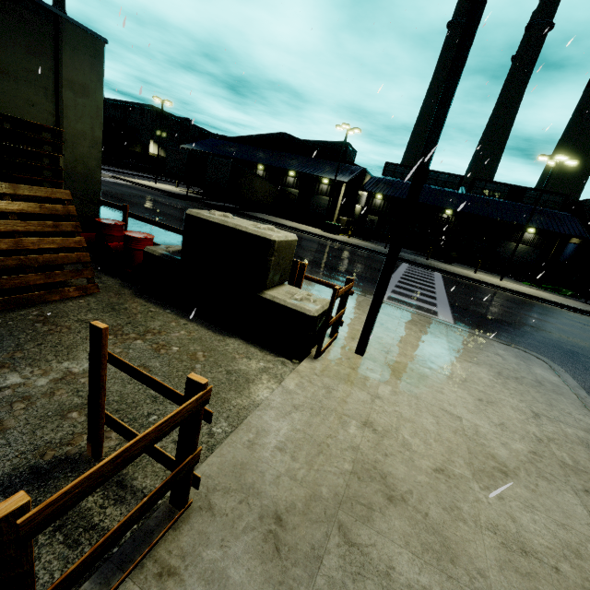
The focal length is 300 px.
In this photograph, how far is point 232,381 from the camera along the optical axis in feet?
13.8

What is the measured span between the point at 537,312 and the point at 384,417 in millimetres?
17464

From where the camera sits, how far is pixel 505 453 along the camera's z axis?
390 centimetres

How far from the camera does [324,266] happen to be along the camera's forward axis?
14336 mm

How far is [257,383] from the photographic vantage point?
14.1 feet

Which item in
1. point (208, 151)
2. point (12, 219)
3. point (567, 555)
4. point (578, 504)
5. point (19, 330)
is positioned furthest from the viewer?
point (208, 151)

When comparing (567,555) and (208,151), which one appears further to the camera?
(208,151)

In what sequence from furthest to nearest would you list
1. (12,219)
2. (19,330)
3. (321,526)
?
(12,219)
(19,330)
(321,526)

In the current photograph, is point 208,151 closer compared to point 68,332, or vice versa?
point 68,332

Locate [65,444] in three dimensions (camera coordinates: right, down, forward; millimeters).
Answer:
(-2139, 1398, 2754)

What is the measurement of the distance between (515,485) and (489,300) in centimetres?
1525

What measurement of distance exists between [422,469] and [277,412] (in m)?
1.75

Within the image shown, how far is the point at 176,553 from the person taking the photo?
80.7 inches

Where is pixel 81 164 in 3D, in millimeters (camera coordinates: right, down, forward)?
(-5369, -3282, 7422)

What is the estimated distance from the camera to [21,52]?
5984mm

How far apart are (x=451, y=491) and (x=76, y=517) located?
343 cm

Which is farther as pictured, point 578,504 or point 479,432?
point 479,432

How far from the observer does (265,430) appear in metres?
3.30

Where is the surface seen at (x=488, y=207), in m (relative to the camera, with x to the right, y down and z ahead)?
(22.57, -10.18, 34.47)

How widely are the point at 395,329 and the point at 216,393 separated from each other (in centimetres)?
503

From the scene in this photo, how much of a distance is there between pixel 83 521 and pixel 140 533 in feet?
1.65

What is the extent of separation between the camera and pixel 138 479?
261cm

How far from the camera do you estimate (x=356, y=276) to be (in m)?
14.0
